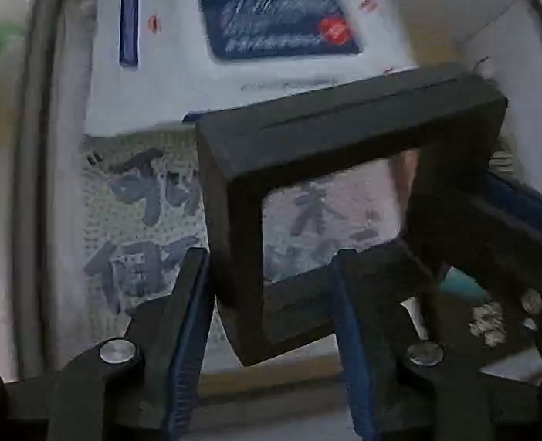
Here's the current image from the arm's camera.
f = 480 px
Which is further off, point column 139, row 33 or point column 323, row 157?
Farther: point column 139, row 33
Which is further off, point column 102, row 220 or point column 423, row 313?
Farther: point column 423, row 313
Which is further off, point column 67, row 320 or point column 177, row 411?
Farther: point column 67, row 320
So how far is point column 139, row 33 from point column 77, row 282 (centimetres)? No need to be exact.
Just about 11 cm.
